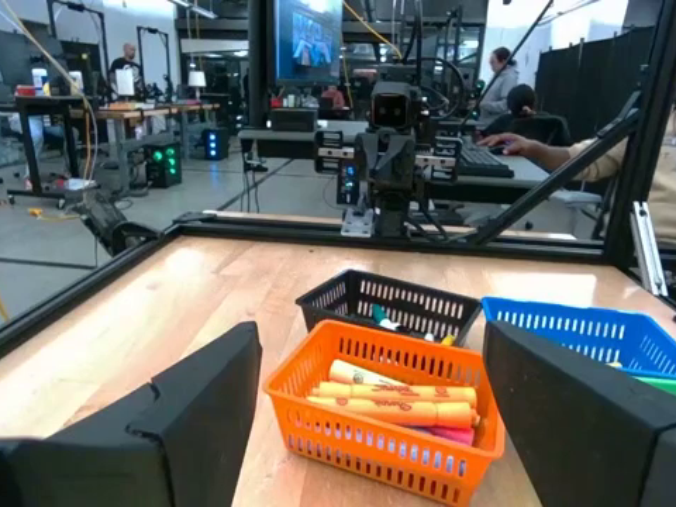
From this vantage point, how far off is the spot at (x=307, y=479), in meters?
0.303 meters or so.
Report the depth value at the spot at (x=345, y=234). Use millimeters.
772 millimeters or so.
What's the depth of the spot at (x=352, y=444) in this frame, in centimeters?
It's roughly 29.6 centimeters from the lens.
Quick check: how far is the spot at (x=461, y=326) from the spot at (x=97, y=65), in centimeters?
roughly 431.1 centimeters
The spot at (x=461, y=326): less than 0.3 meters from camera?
No
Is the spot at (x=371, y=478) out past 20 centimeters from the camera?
Yes
